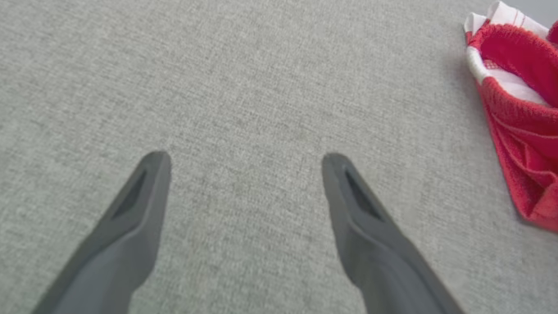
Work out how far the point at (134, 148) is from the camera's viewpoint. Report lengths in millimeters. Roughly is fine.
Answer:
Maybe 142mm.
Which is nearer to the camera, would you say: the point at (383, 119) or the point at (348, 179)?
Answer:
the point at (348, 179)
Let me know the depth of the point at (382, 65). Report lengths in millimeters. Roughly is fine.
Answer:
Estimated at 215mm.
